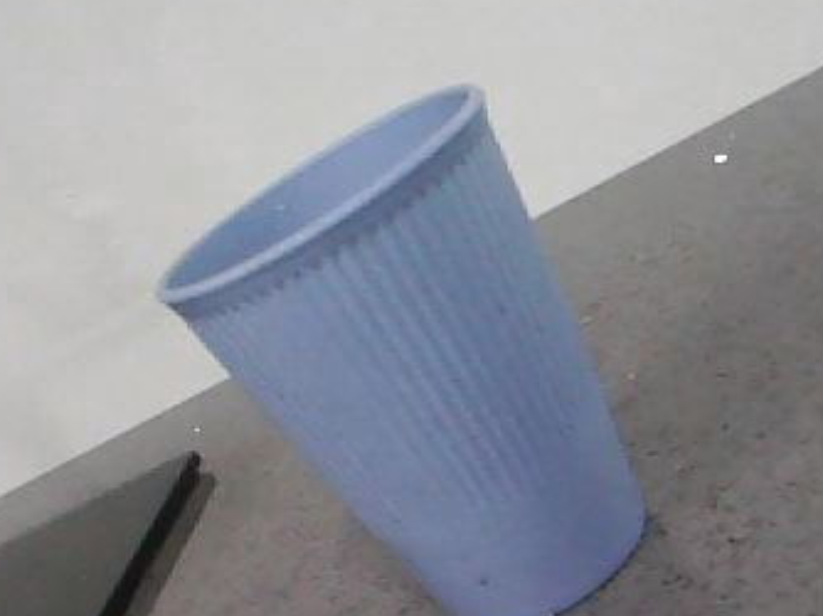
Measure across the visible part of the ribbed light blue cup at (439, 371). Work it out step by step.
Real size ≈ 12.4 cm
Endpoints: (303, 167), (586, 592)
Apparent size = √((586 − 303)² + (592 − 167)²) = 511 px
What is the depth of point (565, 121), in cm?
53.7
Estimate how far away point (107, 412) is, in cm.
62.8
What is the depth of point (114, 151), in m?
0.565
